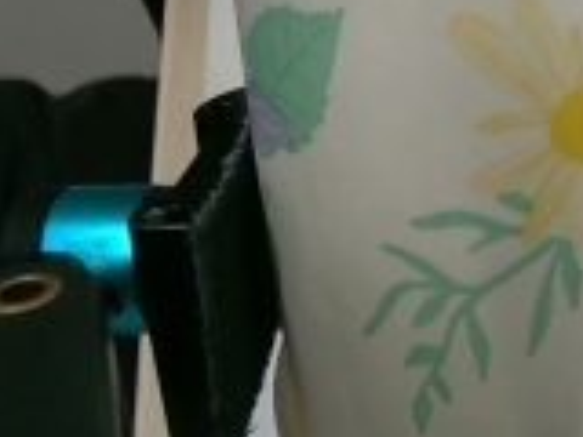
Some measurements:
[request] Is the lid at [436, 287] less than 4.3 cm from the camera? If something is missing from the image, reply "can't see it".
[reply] can't see it
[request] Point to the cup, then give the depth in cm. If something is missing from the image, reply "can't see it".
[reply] [533, 198], 7 cm
